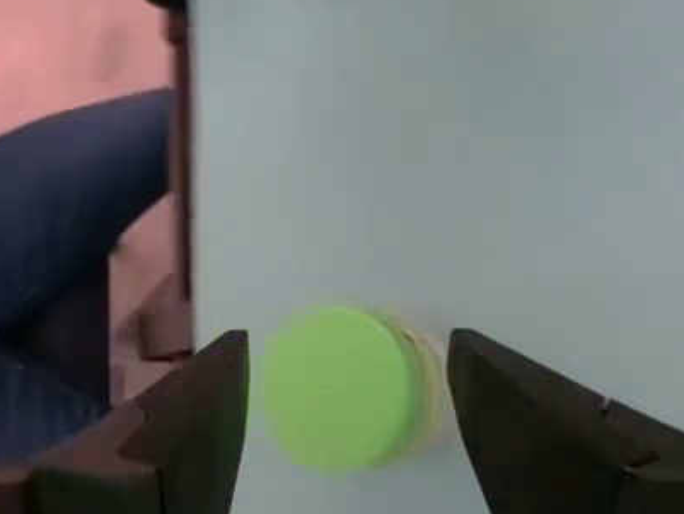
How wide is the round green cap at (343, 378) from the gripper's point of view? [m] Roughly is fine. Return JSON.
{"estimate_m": 0.04}

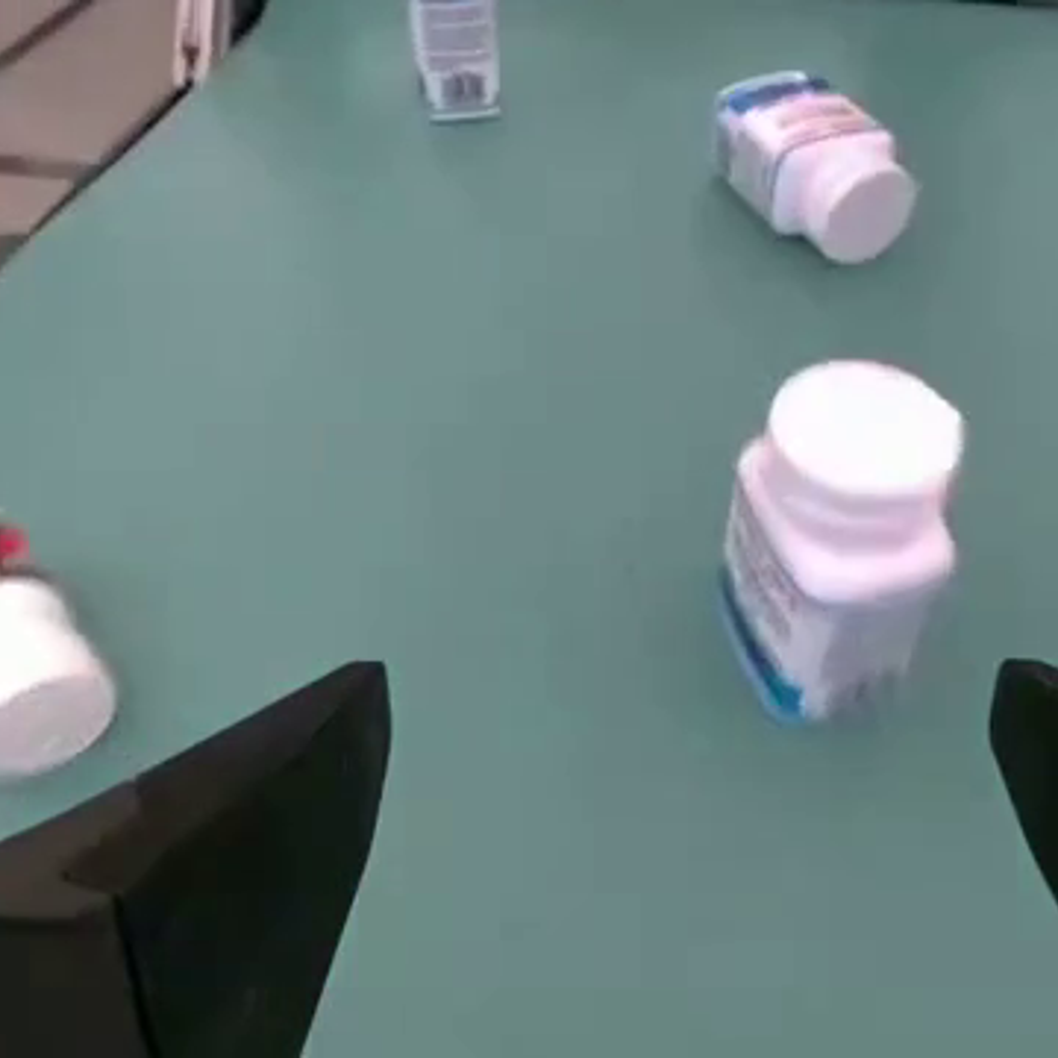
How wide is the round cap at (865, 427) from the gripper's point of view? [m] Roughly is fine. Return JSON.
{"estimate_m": 0.04}

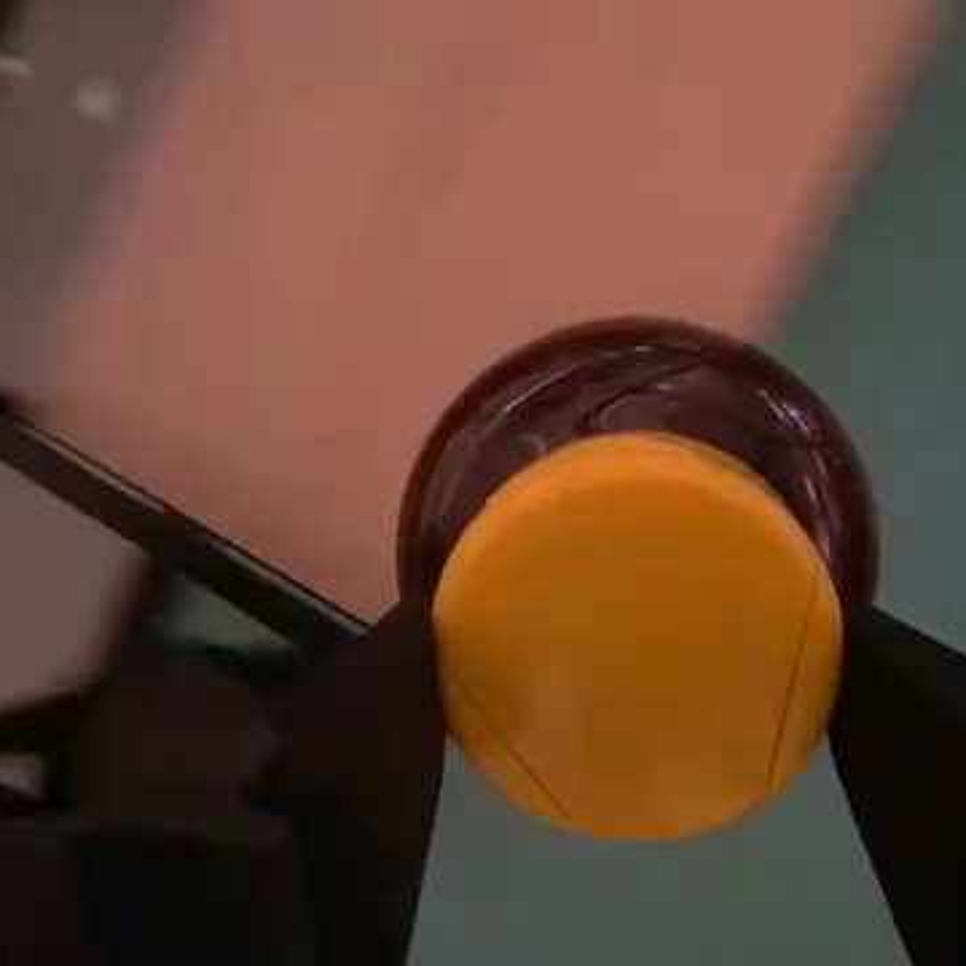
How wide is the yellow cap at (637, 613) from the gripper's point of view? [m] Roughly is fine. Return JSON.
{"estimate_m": 0.04}

